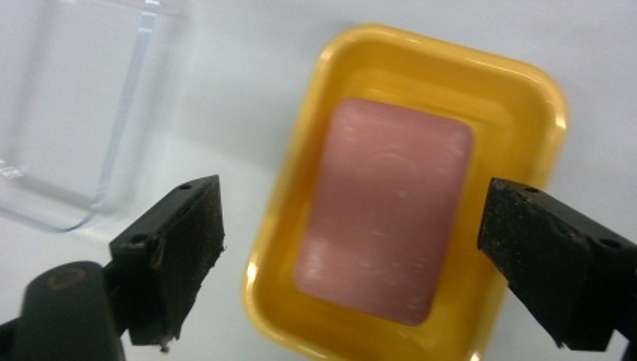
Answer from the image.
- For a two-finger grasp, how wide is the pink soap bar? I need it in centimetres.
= 4.9
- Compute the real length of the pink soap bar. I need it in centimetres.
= 7.3
